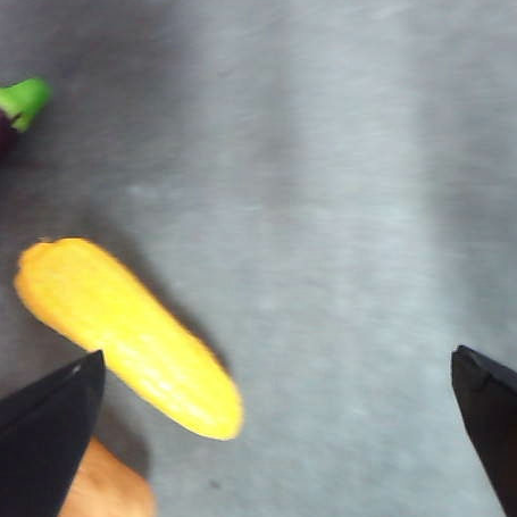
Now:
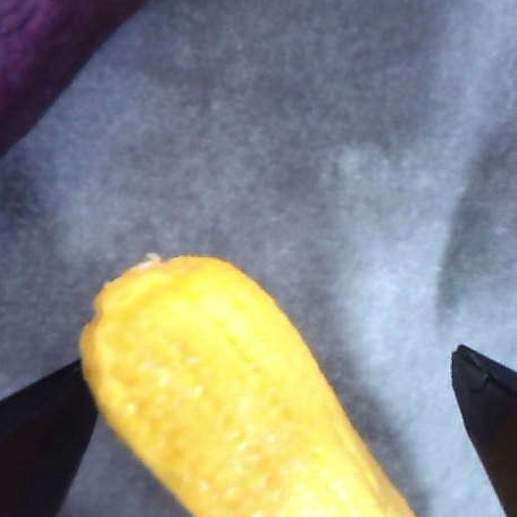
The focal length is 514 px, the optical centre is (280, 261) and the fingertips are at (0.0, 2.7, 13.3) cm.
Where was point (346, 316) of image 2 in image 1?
[154, 264]
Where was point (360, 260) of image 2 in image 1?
[152, 236]
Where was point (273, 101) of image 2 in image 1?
[89, 170]
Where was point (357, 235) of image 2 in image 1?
[147, 224]
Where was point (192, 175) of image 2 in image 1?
[56, 208]
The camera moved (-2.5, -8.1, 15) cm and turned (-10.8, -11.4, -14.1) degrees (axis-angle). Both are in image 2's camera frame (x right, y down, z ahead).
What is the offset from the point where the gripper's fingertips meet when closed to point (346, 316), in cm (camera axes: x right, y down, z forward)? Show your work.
In image 1: (154, 264)
Lens distortion: small
With the camera's turn undone = (154, 264) rotated by (10.8, 11.4, 14.1) degrees = (271, 150)
Parallax in y = 150 − 316 = -166 px
Pixels from centre = 150 − 261 = -111 px
Depth = (focal length × move down − pixels from centre × move ahead) / parallax = (514 × (-8.1) − (-111) × 15) / (-166) = (-4163.4 − (-1665)) / (-166) = -2498.4 / (-166) = 15.1 cm
Right of the camera = (x − centre x) × depth / focal length = (346 − 280) × 15.1 / 514 = 1.9 cm
Down from the camera = (y − centre y) × depth / focal length = (316 − 261) × 15.1 / 514 = 1.6 cm
Offset = (right, down, depth) − fingertips = (1.9, 1.6, 15.1) − (0.0, 2.7, 13.3) = (1.9, -1.1, 1.8) cm
If I closed now, would that point be between the fingertips? no
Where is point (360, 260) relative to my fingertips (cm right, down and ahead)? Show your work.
In image 1: (152, 236)
Lens distortion: small
With the camera's turn undone = (152, 236) rotated by (10.8, 11.4, 14.1) degrees = (276, 121)
Parallax in y = 121 − 260 = -139 px
Pixels from centre = 121 − 261 = -140 px
Depth = (focal length × move down − pixels from centre × move ahead) / parallax = (514 × (-8.1) − (-140) × 15) / (-139) = (-4163.4 − (-2100)) / (-139) = -2063.4 / (-139) = 14.8 cm
Right of the camera = (x − centre x) × depth / focal length = (360 − 280) × 14.8 / 514 = 2.3 cm
Down from the camera = (y − centre y) × depth / focal length = (260 − 261) × 14.8 / 514 = 0.0 cm
Offset = (right, down, depth) − fingertips = (2.3, 0.0, 14.8) − (0.0, 2.7, 13.3) = (2.3, -2.7, 1.5) cm
If I closed now, would that point be between the fingertips? no
